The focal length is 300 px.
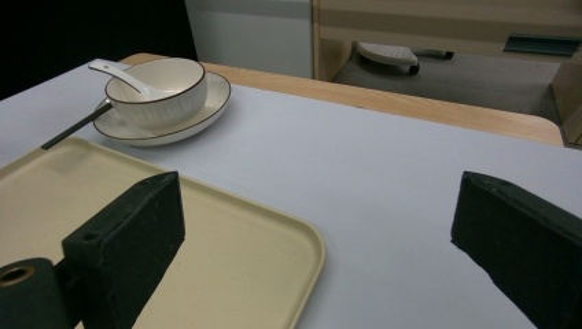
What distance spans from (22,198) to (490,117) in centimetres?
56.9

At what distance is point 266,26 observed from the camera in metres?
1.46

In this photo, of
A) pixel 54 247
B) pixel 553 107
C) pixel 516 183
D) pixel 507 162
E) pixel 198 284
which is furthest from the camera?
pixel 553 107

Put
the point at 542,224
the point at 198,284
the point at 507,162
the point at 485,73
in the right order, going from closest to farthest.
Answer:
the point at 542,224 → the point at 198,284 → the point at 507,162 → the point at 485,73

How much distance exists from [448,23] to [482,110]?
877 mm

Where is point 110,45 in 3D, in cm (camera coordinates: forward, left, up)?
(111.4, 67.7, 44.6)

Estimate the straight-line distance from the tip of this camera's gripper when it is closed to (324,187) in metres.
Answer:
0.19

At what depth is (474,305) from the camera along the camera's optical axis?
0.673ft

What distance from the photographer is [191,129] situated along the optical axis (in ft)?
1.13

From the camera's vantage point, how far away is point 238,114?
1.358ft

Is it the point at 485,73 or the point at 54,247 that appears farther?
the point at 485,73

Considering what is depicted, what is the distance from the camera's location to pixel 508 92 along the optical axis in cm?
151.1

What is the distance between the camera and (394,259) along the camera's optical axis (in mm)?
234

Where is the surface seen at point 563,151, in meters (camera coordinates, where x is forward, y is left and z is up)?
(0.316, -0.291, 0.014)

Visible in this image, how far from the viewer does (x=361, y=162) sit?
0.32m

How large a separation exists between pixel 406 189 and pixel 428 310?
0.378 feet

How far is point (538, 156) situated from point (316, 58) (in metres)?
1.29

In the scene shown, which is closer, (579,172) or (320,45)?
(579,172)

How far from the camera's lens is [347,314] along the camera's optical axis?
0.676 feet

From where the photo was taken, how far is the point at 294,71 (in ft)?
5.14

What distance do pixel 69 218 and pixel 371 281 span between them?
28.5 centimetres

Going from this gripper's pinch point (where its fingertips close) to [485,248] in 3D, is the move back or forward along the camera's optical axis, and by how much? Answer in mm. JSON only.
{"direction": "back", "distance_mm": 30}

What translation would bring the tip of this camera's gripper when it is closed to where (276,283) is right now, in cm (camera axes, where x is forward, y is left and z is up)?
(11.2, 1.9, -8.3)

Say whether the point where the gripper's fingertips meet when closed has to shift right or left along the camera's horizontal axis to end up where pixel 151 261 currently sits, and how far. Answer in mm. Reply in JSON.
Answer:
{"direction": "left", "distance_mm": 42}

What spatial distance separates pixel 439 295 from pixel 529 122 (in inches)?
12.14

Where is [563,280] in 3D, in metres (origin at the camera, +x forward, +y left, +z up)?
(0.062, -0.057, -0.024)
